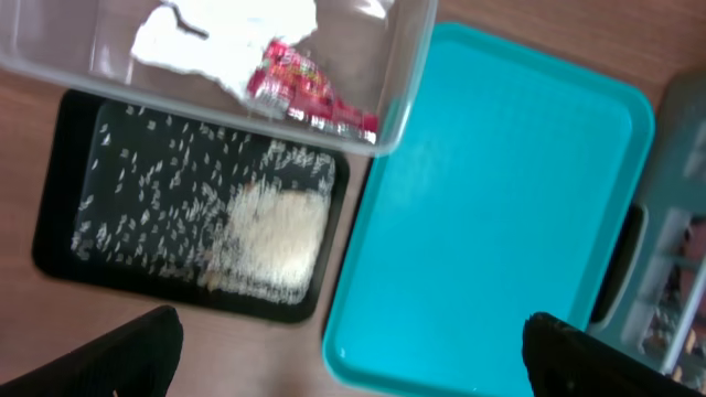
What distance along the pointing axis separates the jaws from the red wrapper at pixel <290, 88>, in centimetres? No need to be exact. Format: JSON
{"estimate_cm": 29}

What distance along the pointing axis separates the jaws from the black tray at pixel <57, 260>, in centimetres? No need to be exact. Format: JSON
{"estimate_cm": 22}

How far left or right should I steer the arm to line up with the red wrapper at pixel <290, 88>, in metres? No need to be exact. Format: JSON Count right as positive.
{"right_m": -0.06}

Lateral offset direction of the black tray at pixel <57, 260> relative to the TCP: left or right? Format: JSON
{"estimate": "left"}

